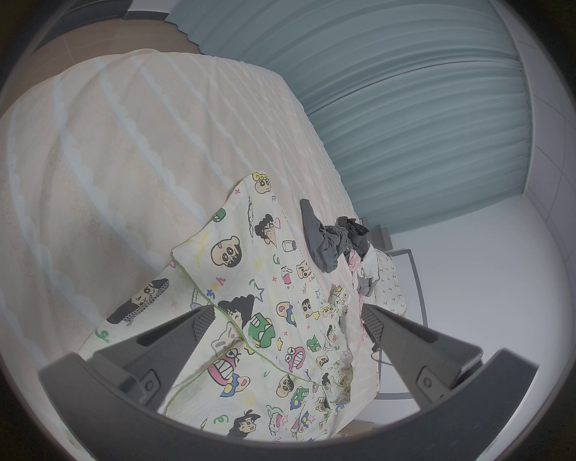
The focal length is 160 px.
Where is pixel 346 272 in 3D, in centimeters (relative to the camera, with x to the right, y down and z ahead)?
(25.8, 18.1, 63.2)

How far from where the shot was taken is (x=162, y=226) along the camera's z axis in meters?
0.138

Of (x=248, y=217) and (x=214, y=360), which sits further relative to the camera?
(x=248, y=217)

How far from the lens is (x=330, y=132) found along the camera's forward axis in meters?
1.120

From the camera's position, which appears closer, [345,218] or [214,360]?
[214,360]

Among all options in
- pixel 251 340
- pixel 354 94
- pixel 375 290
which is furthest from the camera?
pixel 375 290

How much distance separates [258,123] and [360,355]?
974mm

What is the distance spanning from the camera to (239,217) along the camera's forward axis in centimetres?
21.6

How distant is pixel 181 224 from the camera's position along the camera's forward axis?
156 millimetres

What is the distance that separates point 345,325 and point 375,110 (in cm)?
139.4

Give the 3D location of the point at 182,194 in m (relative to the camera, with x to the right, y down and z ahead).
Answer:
(-0.126, -0.044, 0.164)

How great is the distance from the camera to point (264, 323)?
0.202 m

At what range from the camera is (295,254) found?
322mm

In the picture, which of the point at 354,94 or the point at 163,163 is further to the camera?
the point at 354,94

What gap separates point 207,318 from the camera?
0.259 feet

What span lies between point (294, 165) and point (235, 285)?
0.391 m

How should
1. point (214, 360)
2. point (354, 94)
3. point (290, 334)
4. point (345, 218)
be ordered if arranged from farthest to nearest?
point (354, 94) > point (345, 218) > point (290, 334) > point (214, 360)

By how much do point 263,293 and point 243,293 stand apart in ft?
0.151

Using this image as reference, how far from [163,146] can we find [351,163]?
1.438 metres

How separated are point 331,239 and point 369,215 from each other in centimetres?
154.5

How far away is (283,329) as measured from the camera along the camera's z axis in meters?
0.234

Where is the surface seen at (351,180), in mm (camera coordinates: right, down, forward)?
(625, -479, 1407)

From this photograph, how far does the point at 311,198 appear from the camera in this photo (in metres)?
0.484
